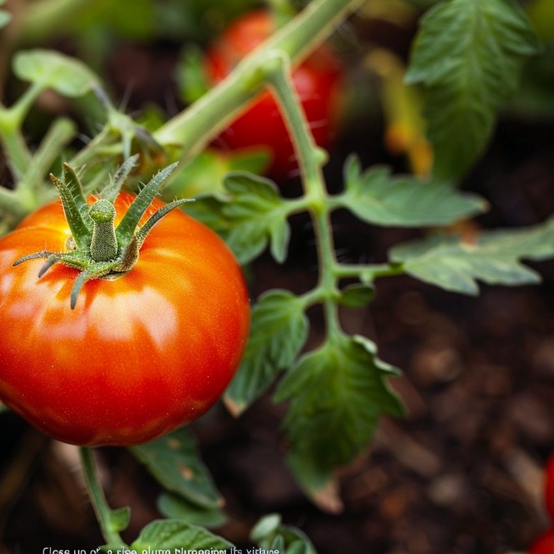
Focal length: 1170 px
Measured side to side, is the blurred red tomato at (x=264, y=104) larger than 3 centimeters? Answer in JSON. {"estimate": true}
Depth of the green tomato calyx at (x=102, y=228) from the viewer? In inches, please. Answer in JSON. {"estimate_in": 10}
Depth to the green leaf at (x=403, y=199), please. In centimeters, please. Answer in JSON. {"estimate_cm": 33}
